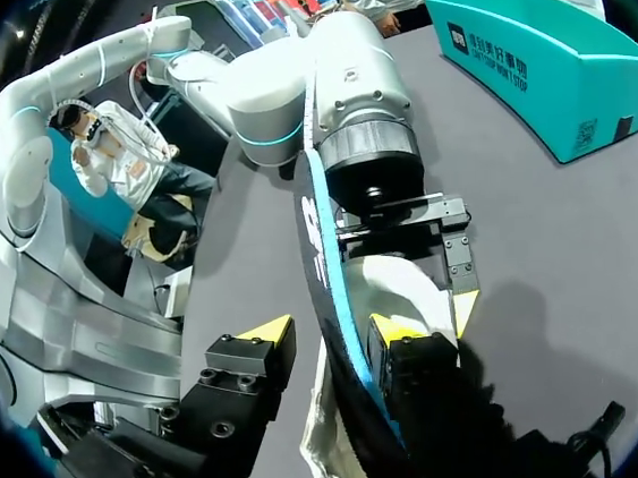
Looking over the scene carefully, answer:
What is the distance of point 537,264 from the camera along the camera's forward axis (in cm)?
14.8

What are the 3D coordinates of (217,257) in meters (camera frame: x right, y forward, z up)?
(-0.185, 0.407, -0.035)

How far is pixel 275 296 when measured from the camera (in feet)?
0.97

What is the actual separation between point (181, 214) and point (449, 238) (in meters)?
1.45

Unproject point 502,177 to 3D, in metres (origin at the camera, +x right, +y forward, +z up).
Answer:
(0.200, 0.200, 0.066)

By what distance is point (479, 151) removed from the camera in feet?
0.75

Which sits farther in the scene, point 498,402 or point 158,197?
point 158,197

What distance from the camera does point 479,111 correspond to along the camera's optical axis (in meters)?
0.25

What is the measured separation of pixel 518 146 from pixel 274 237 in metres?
0.35

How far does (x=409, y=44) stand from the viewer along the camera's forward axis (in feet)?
1.43

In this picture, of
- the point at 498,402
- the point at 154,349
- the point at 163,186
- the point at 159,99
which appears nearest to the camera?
the point at 498,402

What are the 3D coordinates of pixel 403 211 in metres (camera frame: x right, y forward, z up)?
(0.064, 0.172, 0.021)

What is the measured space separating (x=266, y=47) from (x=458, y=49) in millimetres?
326

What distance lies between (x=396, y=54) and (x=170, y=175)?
1.23m

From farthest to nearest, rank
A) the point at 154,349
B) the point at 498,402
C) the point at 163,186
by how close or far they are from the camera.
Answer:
the point at 163,186 → the point at 154,349 → the point at 498,402

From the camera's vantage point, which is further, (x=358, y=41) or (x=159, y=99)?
(x=159, y=99)

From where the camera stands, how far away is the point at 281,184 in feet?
1.31

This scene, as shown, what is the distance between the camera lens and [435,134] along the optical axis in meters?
0.27

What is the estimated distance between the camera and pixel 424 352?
0.07 meters

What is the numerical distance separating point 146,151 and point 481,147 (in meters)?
1.43

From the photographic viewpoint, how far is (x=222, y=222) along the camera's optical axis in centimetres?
45.3

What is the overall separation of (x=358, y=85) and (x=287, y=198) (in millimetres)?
226

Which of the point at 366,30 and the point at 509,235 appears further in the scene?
the point at 366,30
